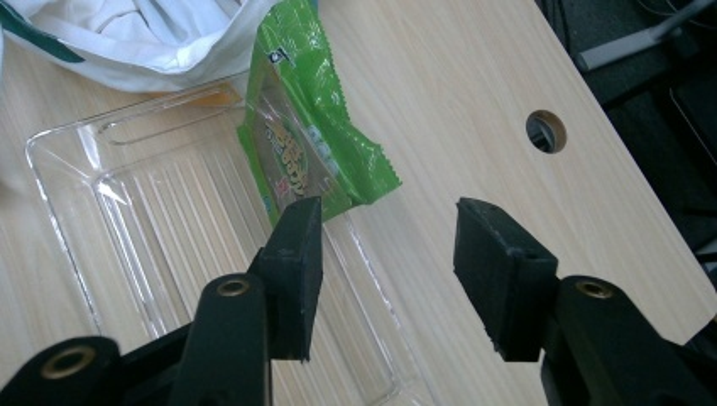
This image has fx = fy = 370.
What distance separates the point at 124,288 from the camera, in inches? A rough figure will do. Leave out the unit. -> 11
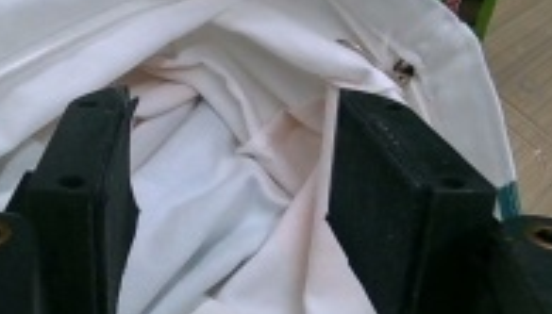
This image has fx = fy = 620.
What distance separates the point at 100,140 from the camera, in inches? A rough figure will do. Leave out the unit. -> 4
